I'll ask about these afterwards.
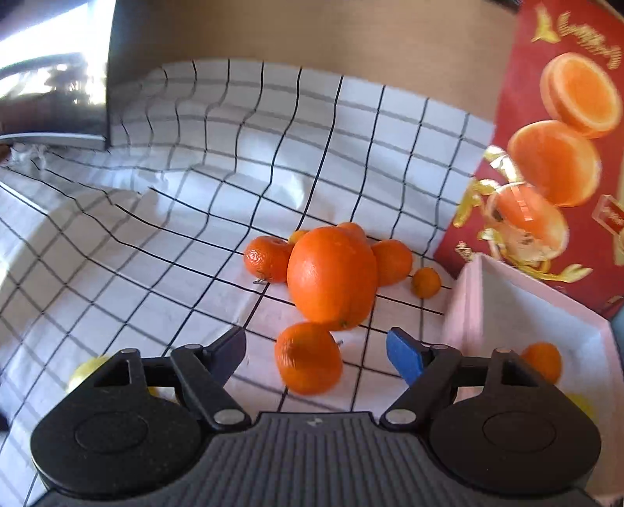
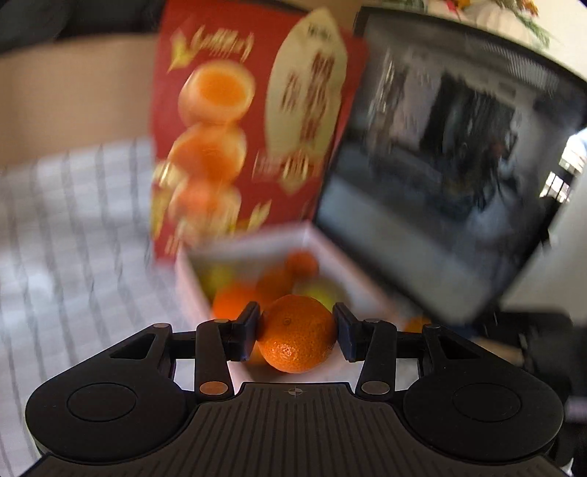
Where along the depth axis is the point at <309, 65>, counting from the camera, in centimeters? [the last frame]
27.6 centimeters

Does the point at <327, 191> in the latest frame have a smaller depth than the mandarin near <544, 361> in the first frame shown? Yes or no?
No

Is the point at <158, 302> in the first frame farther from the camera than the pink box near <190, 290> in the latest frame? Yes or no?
No

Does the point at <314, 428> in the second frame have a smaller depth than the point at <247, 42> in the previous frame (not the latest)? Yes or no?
Yes

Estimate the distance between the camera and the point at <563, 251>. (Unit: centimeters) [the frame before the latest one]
19.3 centimeters

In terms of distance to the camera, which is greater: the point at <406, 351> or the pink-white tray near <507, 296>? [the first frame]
The pink-white tray near <507, 296>

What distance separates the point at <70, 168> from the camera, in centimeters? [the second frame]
24.4 centimeters

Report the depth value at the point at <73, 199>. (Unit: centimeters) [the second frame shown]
26.5 centimeters

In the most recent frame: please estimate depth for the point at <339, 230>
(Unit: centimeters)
45.6 centimeters

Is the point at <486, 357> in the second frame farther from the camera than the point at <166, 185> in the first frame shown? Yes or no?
No

